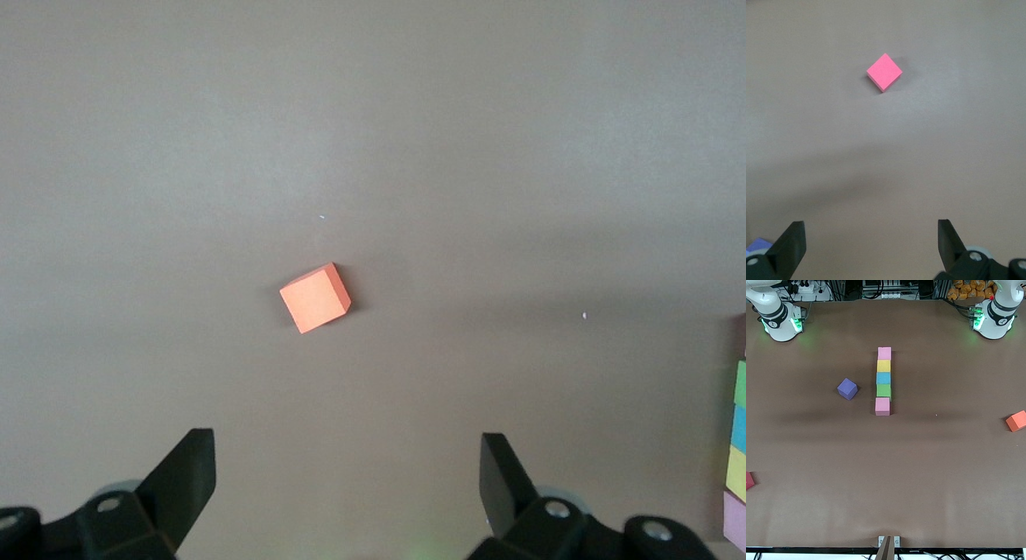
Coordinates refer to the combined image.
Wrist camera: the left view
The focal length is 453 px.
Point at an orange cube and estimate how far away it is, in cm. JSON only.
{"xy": [316, 299], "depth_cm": 52.5}
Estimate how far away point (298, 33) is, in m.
0.535
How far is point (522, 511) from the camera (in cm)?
11.2
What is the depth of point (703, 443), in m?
0.605
